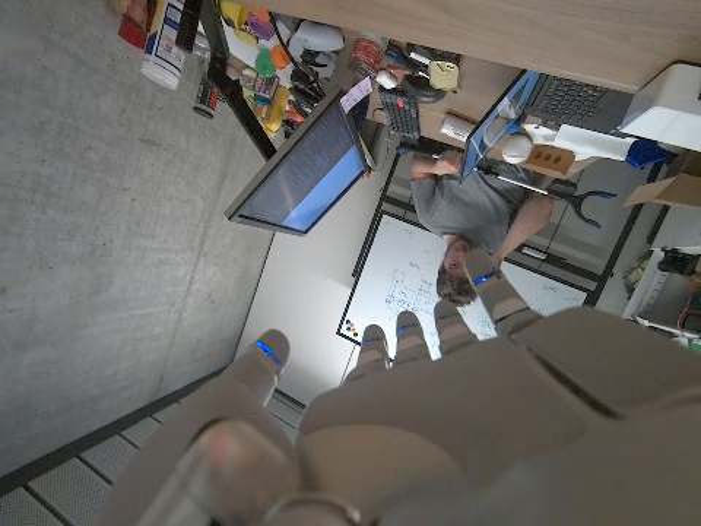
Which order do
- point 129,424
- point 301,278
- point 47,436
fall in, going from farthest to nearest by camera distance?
point 301,278
point 129,424
point 47,436

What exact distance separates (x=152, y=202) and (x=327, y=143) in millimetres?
937

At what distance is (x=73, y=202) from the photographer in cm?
105.1

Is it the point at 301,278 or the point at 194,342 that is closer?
the point at 194,342

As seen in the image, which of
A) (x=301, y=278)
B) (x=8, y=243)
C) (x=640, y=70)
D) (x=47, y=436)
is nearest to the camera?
(x=640, y=70)

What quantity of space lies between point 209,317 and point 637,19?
84.75 inches

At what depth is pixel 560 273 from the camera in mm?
1882

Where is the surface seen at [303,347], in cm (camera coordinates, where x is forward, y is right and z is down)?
(244.4, -37.1, 59.7)

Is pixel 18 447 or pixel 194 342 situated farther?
pixel 194 342

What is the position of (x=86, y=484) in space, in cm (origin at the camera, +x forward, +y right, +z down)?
(121.0, -107.5, 82.9)

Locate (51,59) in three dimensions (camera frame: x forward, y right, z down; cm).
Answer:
(88.6, -84.8, -53.0)

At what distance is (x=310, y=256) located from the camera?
8.024 feet

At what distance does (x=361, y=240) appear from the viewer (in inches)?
91.98

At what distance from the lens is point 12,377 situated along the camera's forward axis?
1.022 metres

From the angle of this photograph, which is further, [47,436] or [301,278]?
[301,278]

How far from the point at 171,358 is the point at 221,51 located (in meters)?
1.580

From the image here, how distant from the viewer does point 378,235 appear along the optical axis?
2.075 m

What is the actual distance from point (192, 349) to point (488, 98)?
6.464 feet

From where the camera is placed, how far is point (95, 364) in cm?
132.3

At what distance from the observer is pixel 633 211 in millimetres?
1755

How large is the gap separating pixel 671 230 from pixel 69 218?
8.805 feet

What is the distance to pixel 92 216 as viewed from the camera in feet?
3.691

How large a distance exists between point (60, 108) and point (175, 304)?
1.001m
